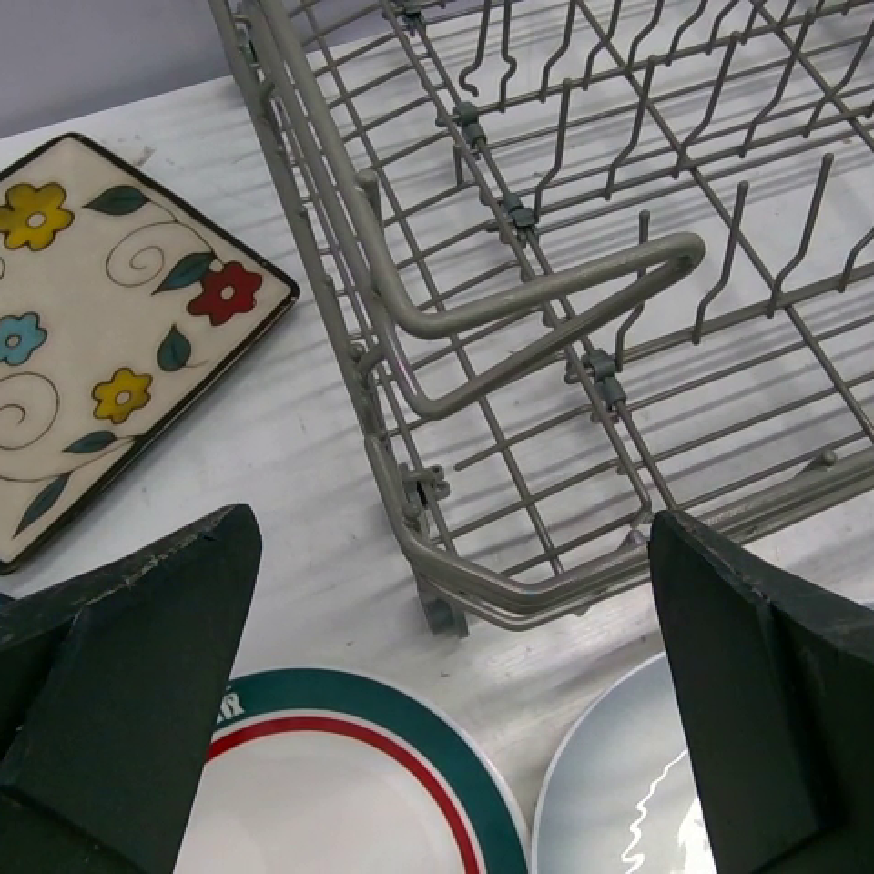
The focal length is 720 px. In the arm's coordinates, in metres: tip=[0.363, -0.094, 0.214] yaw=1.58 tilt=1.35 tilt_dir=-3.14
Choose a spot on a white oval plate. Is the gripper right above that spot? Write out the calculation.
White oval plate: at (618, 802)
Going straight down, the gripper lands at: (463, 676)
Offset right in the image ≈ 0.065 m
Offset up in the image ≈ -0.053 m
Image right, in the arm's axes = (cos(yaw), sin(yaw)) = (cos(1.58), sin(1.58)) = (-0.009, 1.000)
Image up, in the arm's axes = (-sin(yaw), cos(yaw)) = (-1.000, -0.009)
Move = offset right × image right + offset up × image up = 0.065 × (-0.009, 1.000) + (-0.053) × (-1.000, -0.009) = (0.052, 0.065) m
Target = tip + move = (0.363, -0.094) + (0.052, 0.065) = (0.415, -0.029) m
Distance to move = √(0.052² + 0.065²) = 0.083 m
Lined up (within 0.02 m)? 0.083 ≥ 0.02, so no
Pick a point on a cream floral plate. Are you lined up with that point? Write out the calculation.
Cream floral plate: at (79, 304)
Going straight down, the gripper lands at: (463, 676)
Offset right in the image ≈ -0.222 m
Offset up in the image ≈ 0.200 m
Image right, in the arm's axes = (cos(yaw), sin(yaw)) = (cos(1.58), sin(1.58)) = (-0.009, 1.000)
Image up, in the arm's axes = (-sin(yaw), cos(yaw)) = (-1.000, -0.009)
Move = offset right × image right + offset up × image up = -0.222 × (-0.009, 1.000) + 0.200 × (-1.000, -0.009) = (-0.198, -0.224) m
Target = tip + move = (0.363, -0.094) + (-0.198, -0.224) = (0.165, -0.318) m
Distance to move = √((-0.198)² + (-0.224)²) = 0.299 m
Lined up (within 0.02 m)? 0.299 ≥ 0.02, so no
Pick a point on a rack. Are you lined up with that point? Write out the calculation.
Rack: at (503, 173)
Going straight down, the gripper lands at: (463, 676)
Offset right in the image ≈ 0.022 m
Offset up in the image ≈ 0.295 m
Image right, in the arm's axes = (cos(yaw), sin(yaw)) = (cos(1.58), sin(1.58)) = (-0.009, 1.000)
Image up, in the arm's axes = (-sin(yaw), cos(yaw)) = (-1.000, -0.009)
Move = offset right × image right + offset up × image up = 0.022 × (-0.009, 1.000) + 0.295 × (-1.000, -0.009) = (-0.295, 0.019) m
Target = tip + move = (0.363, -0.094) + (-0.295, 0.019) = (0.068, -0.075) m
Distance to move = √((-0.295)² + 0.019²) = 0.296 m
Lined up (within 0.02 m)? 0.296 ≥ 0.02, so no
